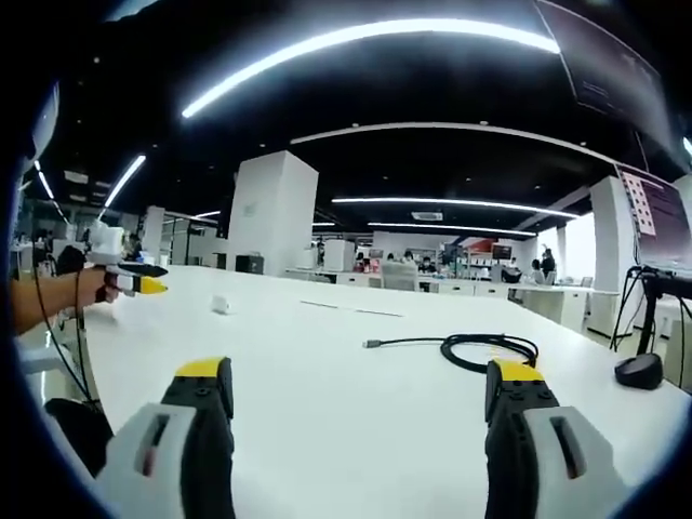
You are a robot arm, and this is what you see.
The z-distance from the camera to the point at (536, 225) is 4923 millimeters.
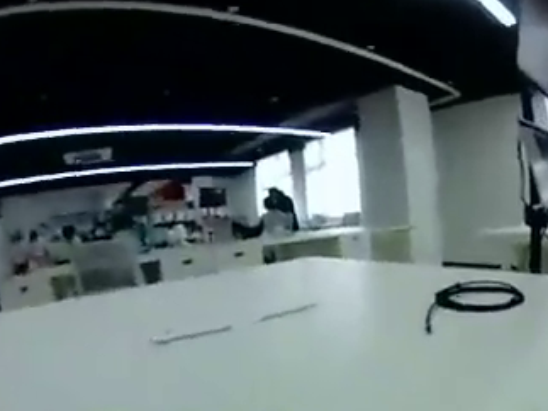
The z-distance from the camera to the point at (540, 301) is 450 millimeters.
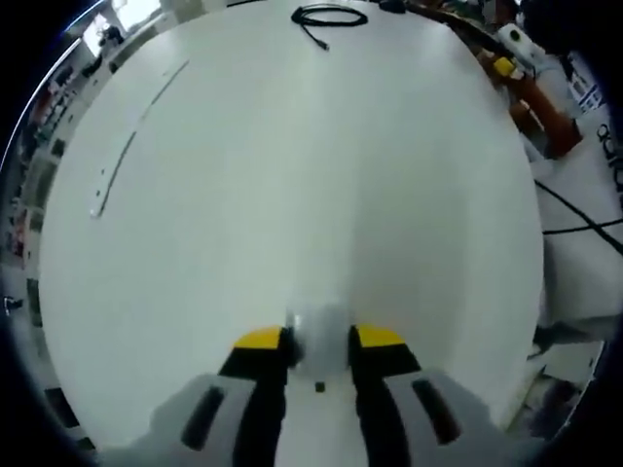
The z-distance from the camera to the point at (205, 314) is 135 millimeters.
